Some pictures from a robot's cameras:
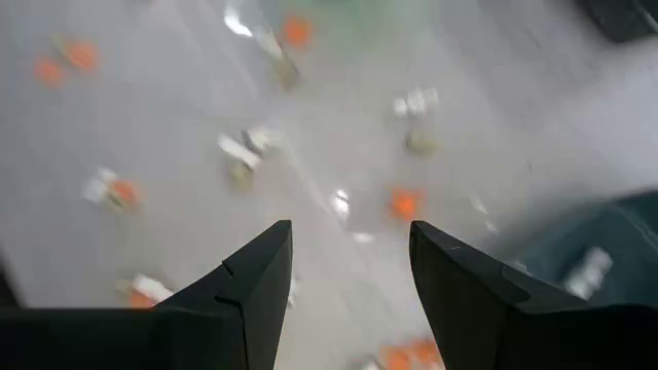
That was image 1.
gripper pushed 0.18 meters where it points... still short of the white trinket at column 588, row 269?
no
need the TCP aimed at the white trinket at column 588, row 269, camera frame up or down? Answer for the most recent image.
down
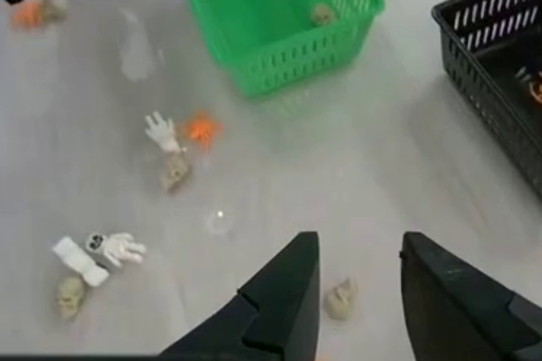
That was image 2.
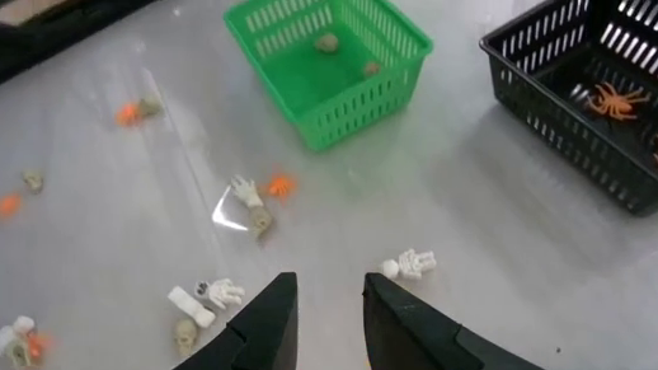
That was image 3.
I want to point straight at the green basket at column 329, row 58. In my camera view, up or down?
up
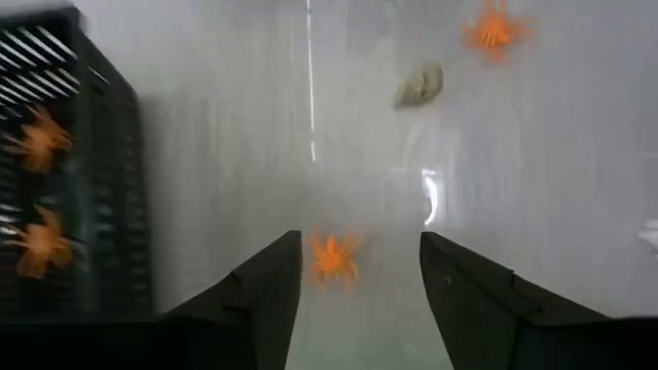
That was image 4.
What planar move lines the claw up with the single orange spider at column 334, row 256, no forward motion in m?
0.01 to the left; 0.03 down
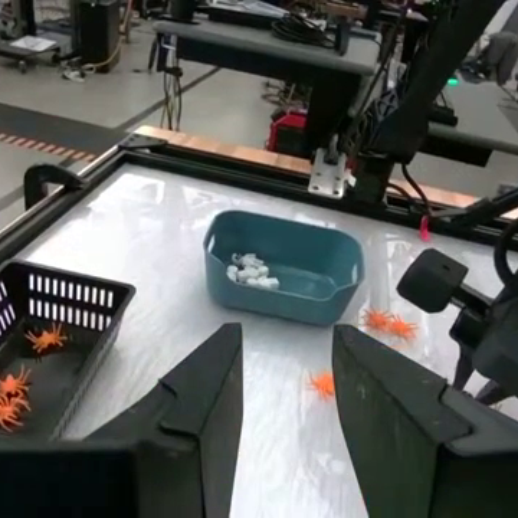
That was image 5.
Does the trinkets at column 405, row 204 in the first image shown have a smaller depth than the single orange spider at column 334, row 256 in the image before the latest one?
no
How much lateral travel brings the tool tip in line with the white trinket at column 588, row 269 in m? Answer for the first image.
0.17 to the right
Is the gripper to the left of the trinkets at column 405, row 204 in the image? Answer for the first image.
yes
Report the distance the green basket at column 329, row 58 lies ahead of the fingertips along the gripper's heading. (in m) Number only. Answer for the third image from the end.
0.31
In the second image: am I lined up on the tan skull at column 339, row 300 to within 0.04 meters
no
